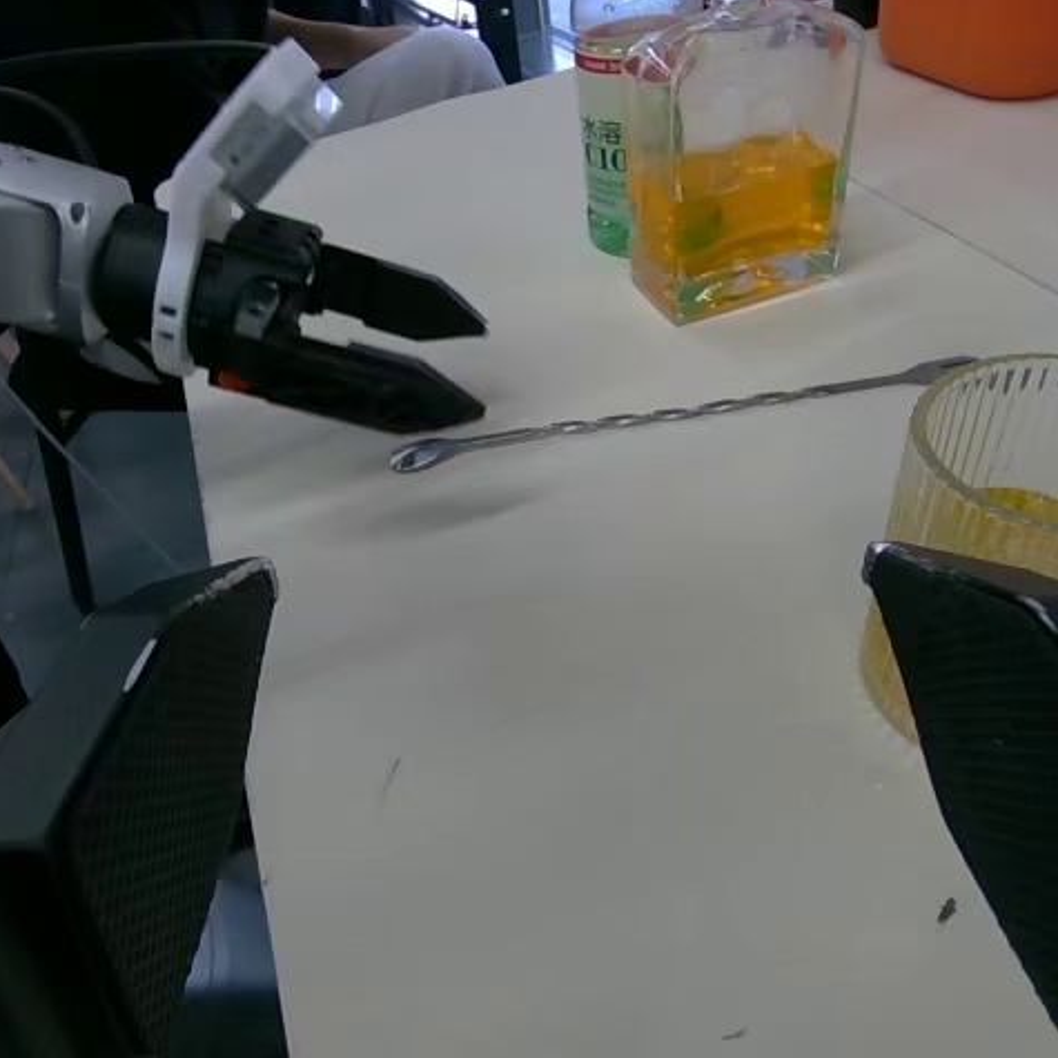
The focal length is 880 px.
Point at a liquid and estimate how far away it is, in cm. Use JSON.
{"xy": [736, 221], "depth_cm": 39.8}
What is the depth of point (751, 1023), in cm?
20.4
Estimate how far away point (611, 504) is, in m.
0.34
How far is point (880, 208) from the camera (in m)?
0.48
